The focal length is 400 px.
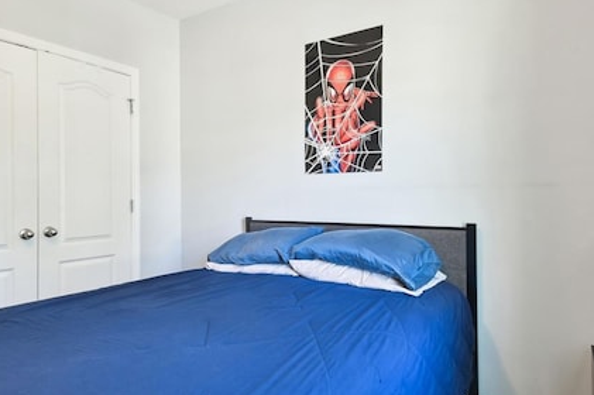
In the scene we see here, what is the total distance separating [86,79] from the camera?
2.92m

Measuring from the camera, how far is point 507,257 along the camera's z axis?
6.51 ft

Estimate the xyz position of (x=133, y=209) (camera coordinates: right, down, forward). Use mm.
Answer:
(-1285, 93, 3230)

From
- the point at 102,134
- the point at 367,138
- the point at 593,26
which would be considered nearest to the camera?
the point at 593,26

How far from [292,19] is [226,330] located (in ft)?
7.44

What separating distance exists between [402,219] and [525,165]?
72cm

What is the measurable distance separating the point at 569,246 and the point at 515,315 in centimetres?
44

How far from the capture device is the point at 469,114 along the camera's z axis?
82.0 inches

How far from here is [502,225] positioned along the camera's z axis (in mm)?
1993

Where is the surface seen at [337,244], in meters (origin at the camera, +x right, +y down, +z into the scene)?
(0.22, 0.25, 2.06)

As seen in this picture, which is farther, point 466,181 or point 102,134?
point 102,134

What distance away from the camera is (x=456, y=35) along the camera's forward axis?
213cm

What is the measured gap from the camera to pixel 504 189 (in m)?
1.98

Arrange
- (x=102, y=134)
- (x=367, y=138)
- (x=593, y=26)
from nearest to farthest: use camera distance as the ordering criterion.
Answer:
1. (x=593, y=26)
2. (x=367, y=138)
3. (x=102, y=134)

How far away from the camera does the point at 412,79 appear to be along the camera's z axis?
228 cm

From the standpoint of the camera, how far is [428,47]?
223 centimetres

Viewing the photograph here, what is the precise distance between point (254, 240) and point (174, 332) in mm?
1116

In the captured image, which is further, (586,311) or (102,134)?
(102,134)

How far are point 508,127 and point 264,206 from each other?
1723 mm

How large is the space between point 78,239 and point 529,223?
9.46 feet

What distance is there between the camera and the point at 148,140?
131 inches

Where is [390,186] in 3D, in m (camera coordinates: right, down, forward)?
(0.57, -0.07, 2.37)

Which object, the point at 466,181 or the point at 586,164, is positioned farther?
the point at 466,181
